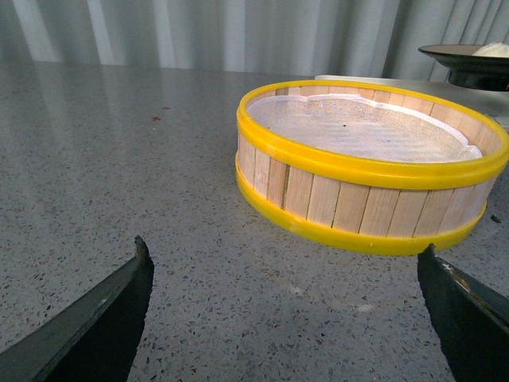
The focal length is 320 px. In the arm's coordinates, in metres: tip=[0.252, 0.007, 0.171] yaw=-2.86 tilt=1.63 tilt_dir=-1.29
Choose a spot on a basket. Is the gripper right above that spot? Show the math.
Basket: at (347, 202)
Going straight down, the gripper lands: below the image
Gap right in the image ≈ 0.051 m
Gap up in the image ≈ 0.097 m
Image right, in the arm's axes = (cos(yaw), sin(yaw)) = (cos(-2.86), sin(-2.86)) = (-0.961, -0.278)
Image up, in the arm's axes = (-sin(yaw), cos(yaw)) = (0.278, -0.961)
Move = gap right × image right + gap up × image up = 0.051 × (-0.961, -0.278) + 0.097 × (0.278, -0.961) = (-0.022, -0.107) m
Goal = tip + move = (0.252, 0.007) + (-0.022, -0.107) = (0.230, -0.100) m
Length of the move = √((-0.022)² + (-0.107)²) = 0.109 m
Lined up (within 0.02 m)? 0.109 ≥ 0.02, so no
